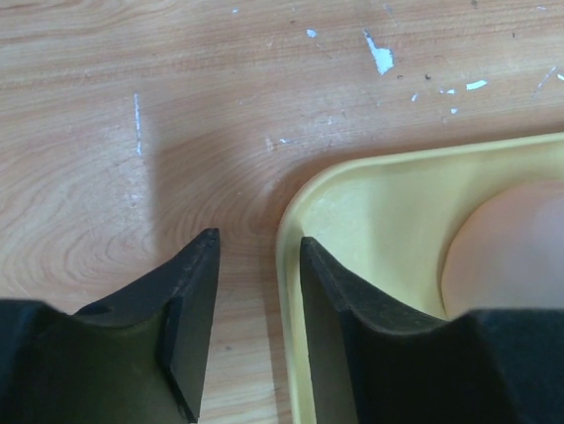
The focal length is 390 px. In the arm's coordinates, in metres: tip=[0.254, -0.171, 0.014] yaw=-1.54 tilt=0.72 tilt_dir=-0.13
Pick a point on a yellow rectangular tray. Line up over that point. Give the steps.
Yellow rectangular tray: at (388, 215)
Where the gripper would land: (256, 239)
Offset right in the image ≈ 0.052 m
Offset up in the image ≈ 0.010 m
Image right, in the arm's axes = (cos(yaw), sin(yaw)) = (cos(-1.54), sin(-1.54)) = (0.031, -1.000)
Image up, in the arm's axes = (-sin(yaw), cos(yaw)) = (1.000, 0.031)
Move = offset right · image right + offset up · image up = 0.052 · (0.031, -1.000) + 0.010 · (1.000, 0.031) = (0.012, -0.052) m
Target = tip + move = (0.254, -0.171) + (0.012, -0.052) = (0.266, -0.223) m
Distance to move = √(0.012² + (-0.052)²) = 0.053 m
Lined up already (within 0.02 m)? 0.053 ≥ 0.02, so no
